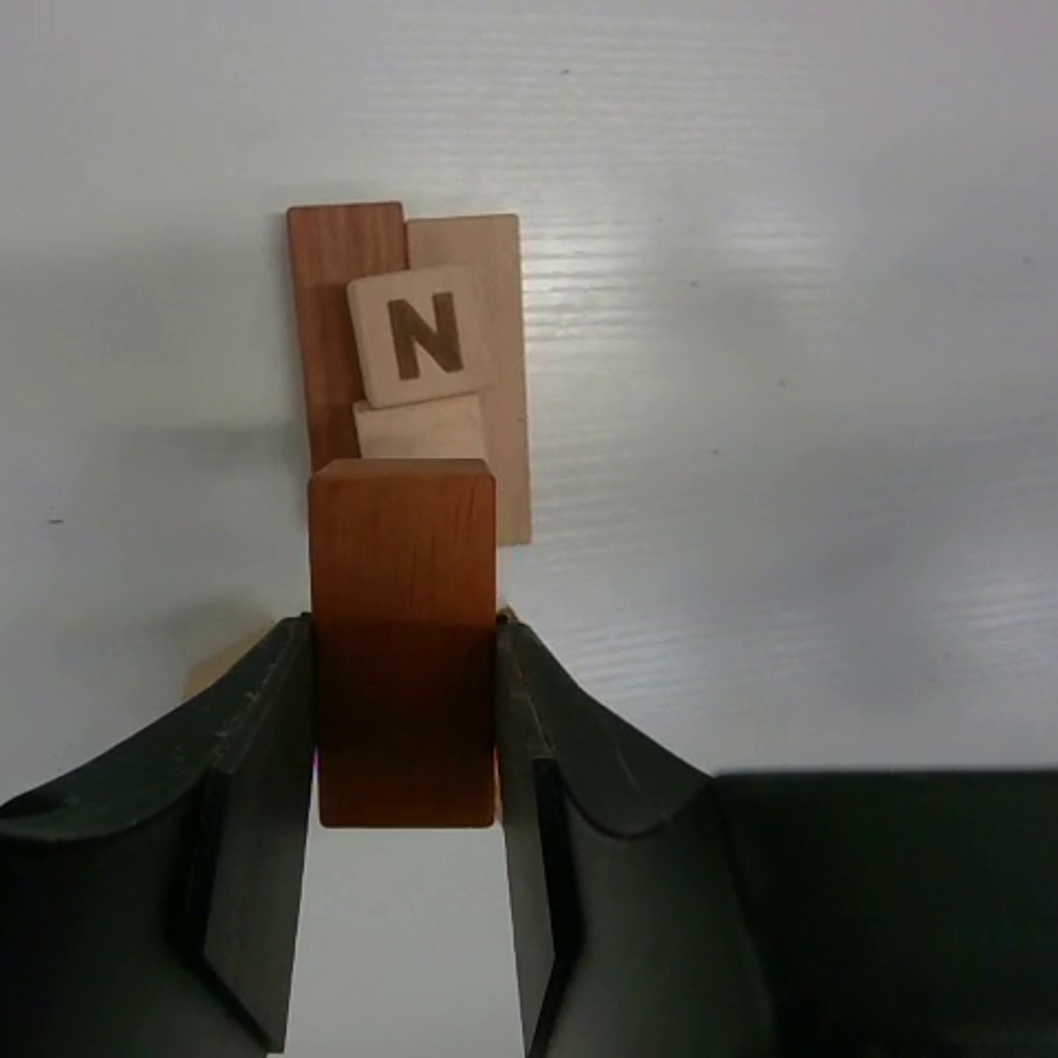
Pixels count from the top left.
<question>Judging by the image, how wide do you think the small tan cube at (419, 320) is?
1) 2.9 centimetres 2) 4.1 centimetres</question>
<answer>1)</answer>
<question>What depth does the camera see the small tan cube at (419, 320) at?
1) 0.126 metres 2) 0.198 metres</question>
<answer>2)</answer>
